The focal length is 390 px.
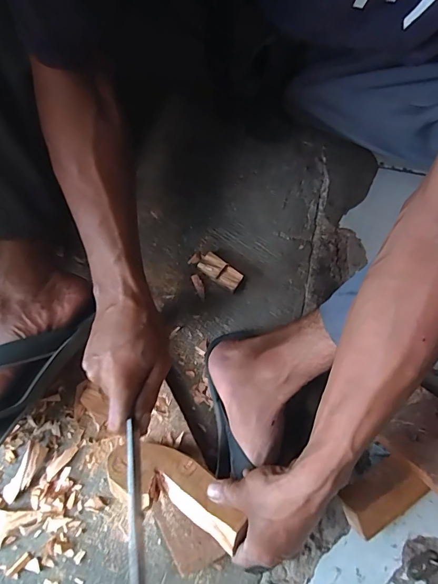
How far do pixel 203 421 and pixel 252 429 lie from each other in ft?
0.344

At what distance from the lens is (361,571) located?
470 mm

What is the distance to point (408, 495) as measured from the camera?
1.499 feet

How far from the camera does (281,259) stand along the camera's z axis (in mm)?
576

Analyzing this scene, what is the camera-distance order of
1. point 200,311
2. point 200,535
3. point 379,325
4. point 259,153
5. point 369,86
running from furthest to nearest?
point 259,153 → point 200,311 → point 200,535 → point 369,86 → point 379,325

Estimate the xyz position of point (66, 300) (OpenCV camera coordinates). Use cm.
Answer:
(-19.0, 1.0, 48.3)

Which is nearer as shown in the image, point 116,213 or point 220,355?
point 116,213

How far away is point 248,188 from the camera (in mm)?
602

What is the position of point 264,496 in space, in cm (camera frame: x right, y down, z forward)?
(4.0, 18.0, 33.9)

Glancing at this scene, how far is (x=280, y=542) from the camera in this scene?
13.23 inches

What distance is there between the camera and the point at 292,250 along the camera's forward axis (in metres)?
0.581

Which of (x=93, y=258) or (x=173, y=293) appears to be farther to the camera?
(x=173, y=293)

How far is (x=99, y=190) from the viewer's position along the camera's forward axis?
36.9 cm

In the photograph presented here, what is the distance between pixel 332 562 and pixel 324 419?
0.862 feet

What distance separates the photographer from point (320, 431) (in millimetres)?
337

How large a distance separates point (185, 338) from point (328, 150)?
0.374m

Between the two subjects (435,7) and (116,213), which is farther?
(116,213)

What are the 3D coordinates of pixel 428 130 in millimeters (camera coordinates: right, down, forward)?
(207, -160, 383)

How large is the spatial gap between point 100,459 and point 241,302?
0.919 ft

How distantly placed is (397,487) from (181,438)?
10.00 inches

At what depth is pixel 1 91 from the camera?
404 millimetres

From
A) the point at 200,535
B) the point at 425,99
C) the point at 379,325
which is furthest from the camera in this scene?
the point at 200,535

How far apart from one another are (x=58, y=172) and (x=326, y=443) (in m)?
0.347
